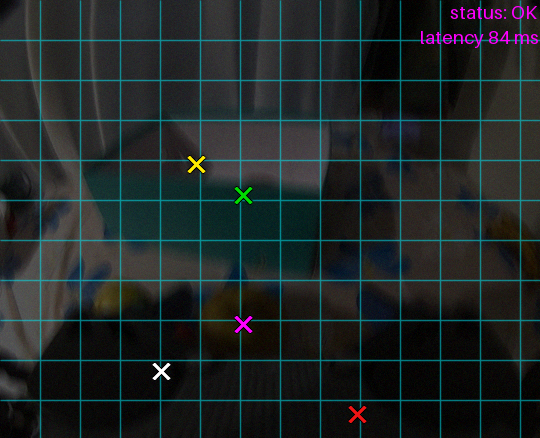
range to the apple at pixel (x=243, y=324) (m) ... 0.16
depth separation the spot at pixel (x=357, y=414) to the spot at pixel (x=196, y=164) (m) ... 0.40
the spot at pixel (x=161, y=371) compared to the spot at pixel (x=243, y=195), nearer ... spot at pixel (x=161, y=371)
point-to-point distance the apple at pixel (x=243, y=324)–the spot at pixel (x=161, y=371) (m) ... 0.12
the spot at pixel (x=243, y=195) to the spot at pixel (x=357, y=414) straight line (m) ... 0.18
